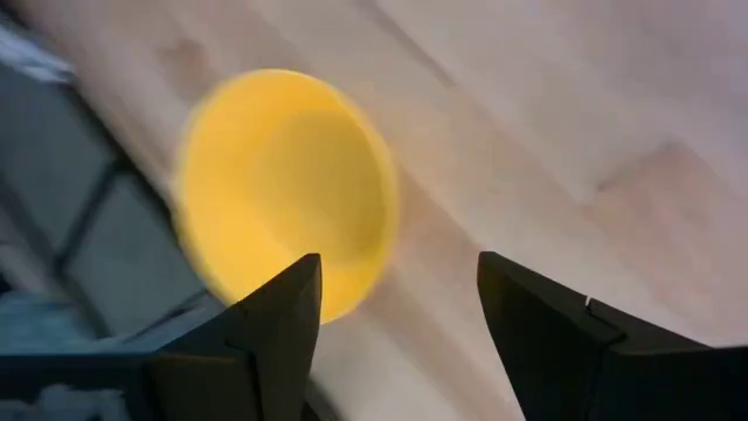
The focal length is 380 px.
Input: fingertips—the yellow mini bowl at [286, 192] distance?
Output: Approximately 13.4 cm
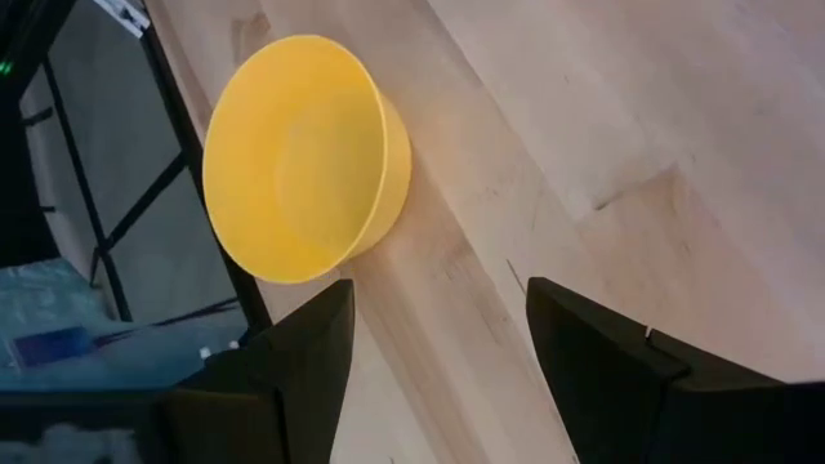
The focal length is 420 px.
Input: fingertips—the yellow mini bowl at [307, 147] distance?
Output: Approximately 17.4 cm
